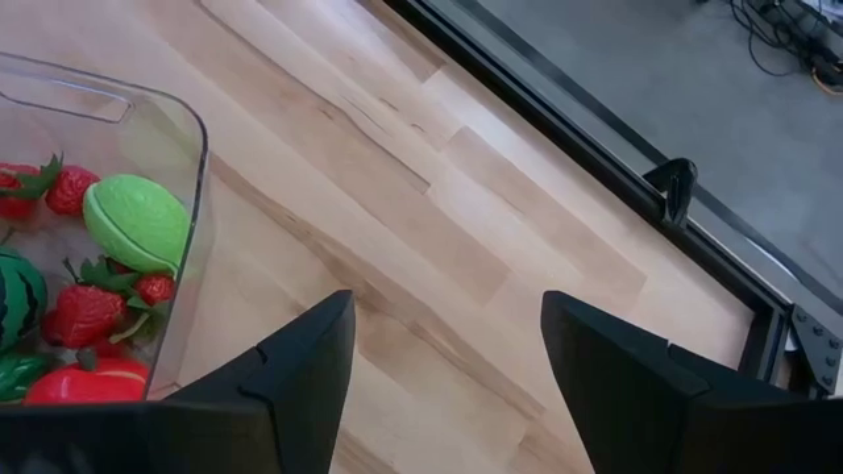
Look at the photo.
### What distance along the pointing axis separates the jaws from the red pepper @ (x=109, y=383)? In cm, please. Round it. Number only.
8

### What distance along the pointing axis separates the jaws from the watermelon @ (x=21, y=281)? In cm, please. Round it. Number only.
10

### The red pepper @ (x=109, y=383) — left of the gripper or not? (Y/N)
Y

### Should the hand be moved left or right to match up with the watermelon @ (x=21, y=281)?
left

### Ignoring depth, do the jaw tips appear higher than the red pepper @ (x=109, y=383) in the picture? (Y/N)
Y

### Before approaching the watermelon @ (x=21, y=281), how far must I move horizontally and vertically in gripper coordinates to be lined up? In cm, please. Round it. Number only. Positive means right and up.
[-22, -5]

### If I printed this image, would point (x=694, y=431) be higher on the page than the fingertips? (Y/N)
N

